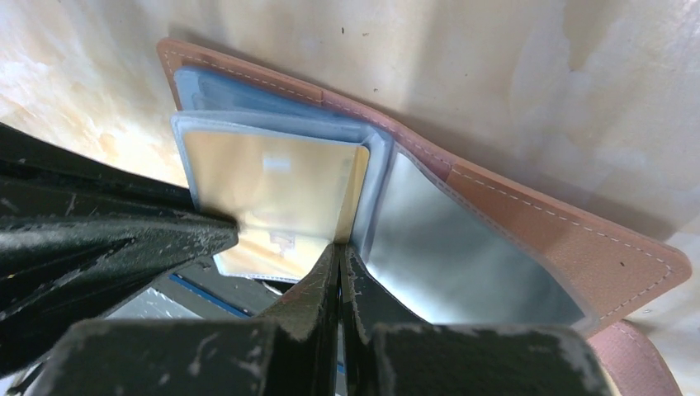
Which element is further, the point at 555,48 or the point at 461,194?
the point at 461,194

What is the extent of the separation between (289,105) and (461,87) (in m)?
0.05

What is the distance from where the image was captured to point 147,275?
125 mm

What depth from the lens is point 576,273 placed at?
0.318 ft

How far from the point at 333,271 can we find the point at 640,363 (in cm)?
10.0

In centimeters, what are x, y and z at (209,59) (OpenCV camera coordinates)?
(-4.4, -4.4, 11.1)

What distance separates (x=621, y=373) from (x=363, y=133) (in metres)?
0.11

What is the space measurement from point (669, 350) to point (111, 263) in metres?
0.18

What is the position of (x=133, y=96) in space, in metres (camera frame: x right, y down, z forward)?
(-0.094, -0.045, 0.153)

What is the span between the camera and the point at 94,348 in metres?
0.03

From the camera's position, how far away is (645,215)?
0.09 m

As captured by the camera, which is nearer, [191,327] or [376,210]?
[191,327]

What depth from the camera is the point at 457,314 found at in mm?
118

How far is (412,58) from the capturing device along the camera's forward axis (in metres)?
0.09

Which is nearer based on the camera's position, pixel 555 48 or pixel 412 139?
pixel 555 48

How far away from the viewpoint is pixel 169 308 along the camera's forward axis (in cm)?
35.9

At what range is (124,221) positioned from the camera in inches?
4.02

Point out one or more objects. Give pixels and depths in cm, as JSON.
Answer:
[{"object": "yellow-orange credit card", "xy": [264, 177], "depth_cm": 11.6}, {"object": "holder", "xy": [569, 239], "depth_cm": 9.2}]
